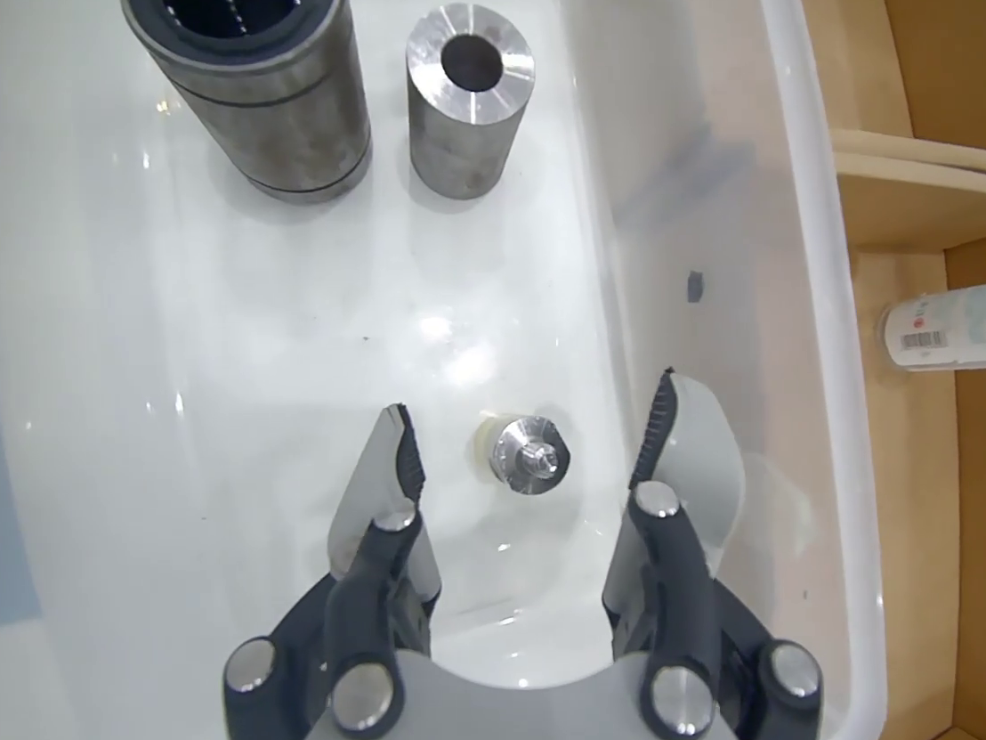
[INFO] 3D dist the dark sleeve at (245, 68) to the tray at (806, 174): 0.13 m
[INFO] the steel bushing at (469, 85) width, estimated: 0.04 m
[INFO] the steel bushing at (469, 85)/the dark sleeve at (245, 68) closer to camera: The dark sleeve
